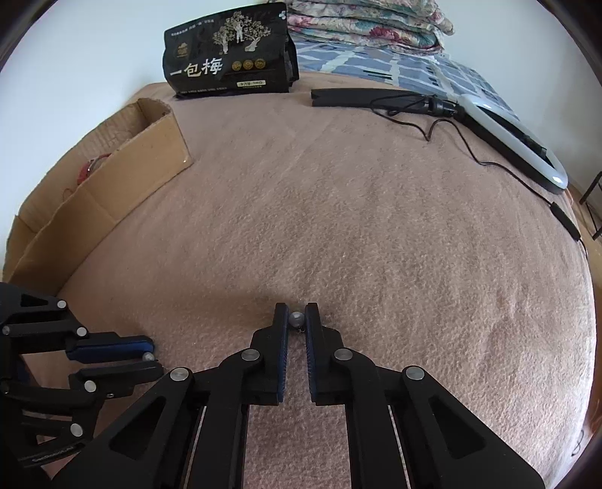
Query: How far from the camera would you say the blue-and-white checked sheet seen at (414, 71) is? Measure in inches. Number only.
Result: 16.8
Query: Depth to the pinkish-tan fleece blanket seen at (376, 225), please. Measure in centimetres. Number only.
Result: 15.2
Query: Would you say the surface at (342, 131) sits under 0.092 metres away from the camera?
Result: No
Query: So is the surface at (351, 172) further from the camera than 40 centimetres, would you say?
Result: No
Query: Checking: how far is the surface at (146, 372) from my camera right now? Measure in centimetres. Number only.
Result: 9.7
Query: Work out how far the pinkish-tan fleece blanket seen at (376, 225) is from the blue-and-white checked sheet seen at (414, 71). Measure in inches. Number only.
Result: 23.8
